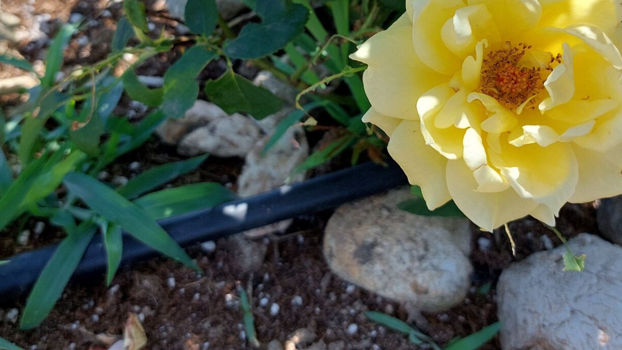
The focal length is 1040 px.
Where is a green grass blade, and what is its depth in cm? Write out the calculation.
Pixel: (56, 276)
Opposite edges: (23, 330), (91, 220)
Span in pixels = sqrt((91 - 23)^2 + (330 - 220)^2) = 129 px
Actual span: about 5.4 cm
Distance = focal length * actual span / span in pixels = 1040 * 5.4 / 129 = 43.5 cm
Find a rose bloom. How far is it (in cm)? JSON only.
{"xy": [511, 80], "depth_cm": 32.0}
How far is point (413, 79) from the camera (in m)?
0.309
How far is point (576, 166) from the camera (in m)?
0.306
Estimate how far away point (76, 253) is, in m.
0.442
